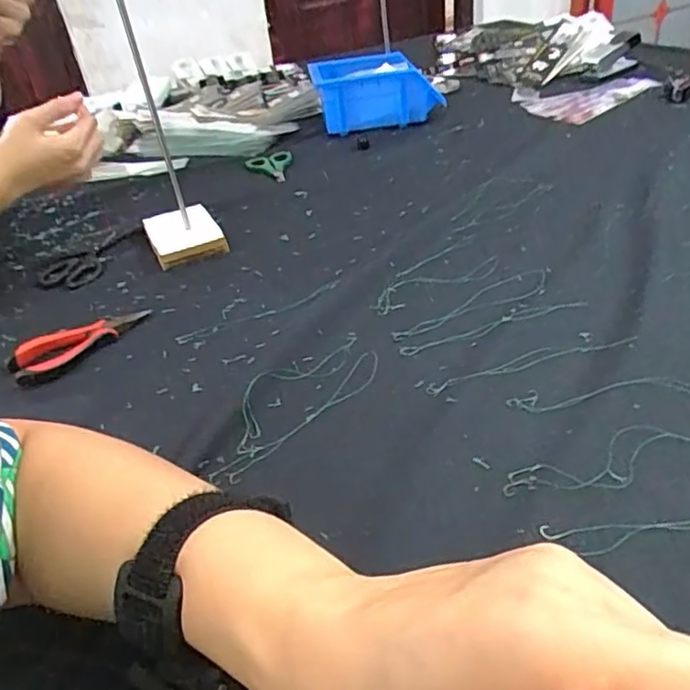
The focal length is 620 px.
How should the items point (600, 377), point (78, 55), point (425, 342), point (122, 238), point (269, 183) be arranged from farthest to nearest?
point (78, 55) → point (269, 183) → point (122, 238) → point (425, 342) → point (600, 377)

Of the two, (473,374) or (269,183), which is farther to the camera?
(269,183)

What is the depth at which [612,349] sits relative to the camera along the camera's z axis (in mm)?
446

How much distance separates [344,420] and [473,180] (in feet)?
1.269

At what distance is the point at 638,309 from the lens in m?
0.482

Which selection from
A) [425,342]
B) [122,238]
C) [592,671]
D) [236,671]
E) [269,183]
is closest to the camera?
[592,671]

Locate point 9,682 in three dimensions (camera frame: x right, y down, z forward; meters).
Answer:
(-0.156, 0.157, 0.289)

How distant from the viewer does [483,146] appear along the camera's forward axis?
802mm

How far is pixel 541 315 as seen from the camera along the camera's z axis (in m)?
0.497

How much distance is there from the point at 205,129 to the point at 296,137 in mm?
136

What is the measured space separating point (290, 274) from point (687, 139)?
0.529 metres

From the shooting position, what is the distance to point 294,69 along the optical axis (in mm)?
1146

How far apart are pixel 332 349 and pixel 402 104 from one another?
19.99 inches

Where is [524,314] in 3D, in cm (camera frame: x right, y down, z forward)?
(14.5, -2.5, 50.0)

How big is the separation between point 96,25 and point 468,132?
1689 mm

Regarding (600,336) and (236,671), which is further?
(600,336)

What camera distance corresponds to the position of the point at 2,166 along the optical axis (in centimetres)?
62.6

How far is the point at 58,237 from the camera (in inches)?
27.41

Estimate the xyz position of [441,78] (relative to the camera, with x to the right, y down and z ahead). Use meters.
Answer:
(0.164, -0.454, 1.057)

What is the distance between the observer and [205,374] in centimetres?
47.6

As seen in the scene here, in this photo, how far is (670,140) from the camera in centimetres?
75.6

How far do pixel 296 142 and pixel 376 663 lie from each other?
82.3 cm

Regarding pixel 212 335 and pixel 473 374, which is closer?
pixel 473 374
